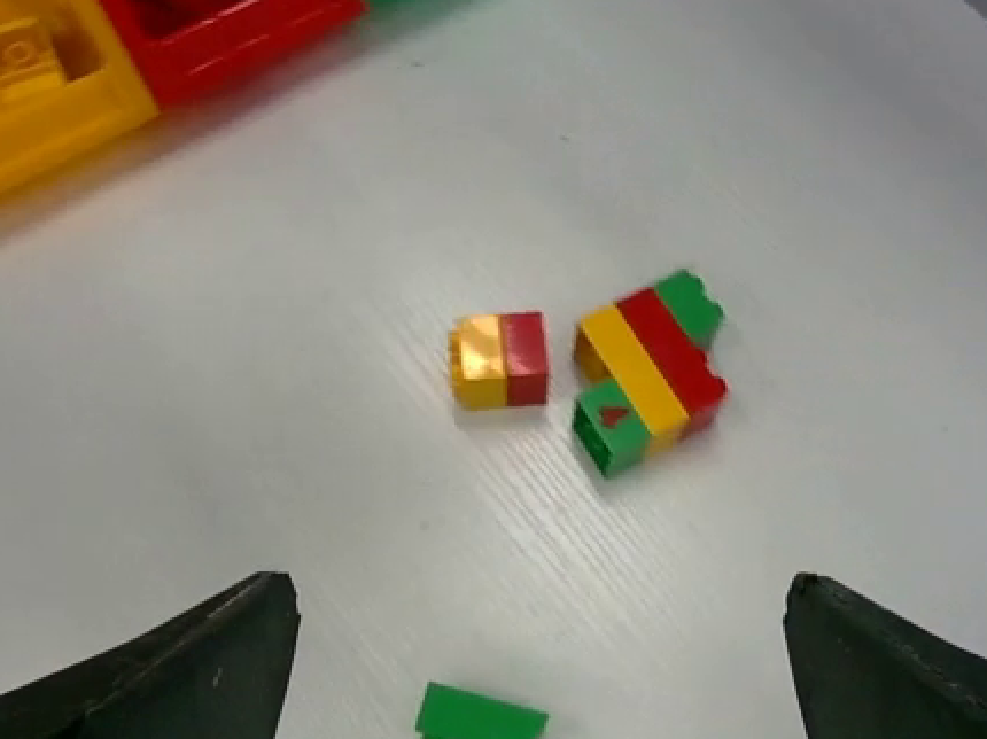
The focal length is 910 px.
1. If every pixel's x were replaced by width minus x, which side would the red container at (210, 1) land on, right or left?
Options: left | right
right
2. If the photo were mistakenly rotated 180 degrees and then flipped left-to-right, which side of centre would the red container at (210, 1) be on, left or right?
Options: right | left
left
